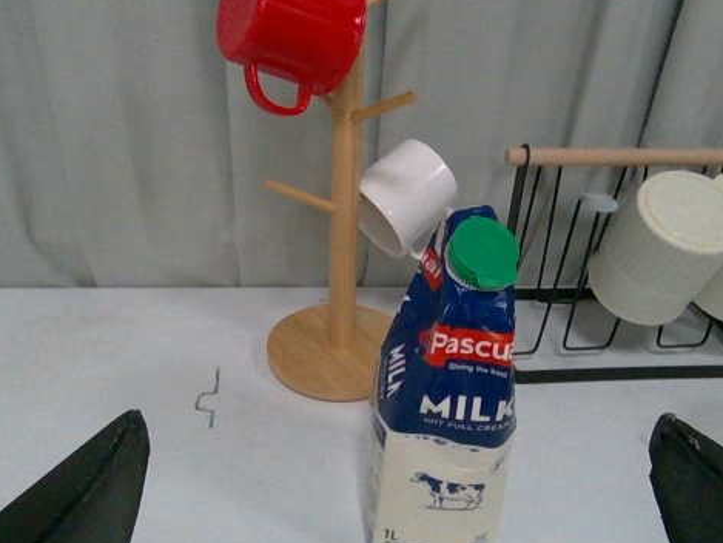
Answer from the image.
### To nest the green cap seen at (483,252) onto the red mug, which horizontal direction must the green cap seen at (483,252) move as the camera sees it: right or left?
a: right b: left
b: left

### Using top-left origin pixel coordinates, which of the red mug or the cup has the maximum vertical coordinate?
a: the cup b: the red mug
a: the cup

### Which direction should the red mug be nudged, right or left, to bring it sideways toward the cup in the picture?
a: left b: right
b: right

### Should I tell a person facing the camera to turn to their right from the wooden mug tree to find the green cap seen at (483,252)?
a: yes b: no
b: no

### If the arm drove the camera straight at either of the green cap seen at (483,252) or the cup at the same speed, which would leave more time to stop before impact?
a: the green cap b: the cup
b: the cup

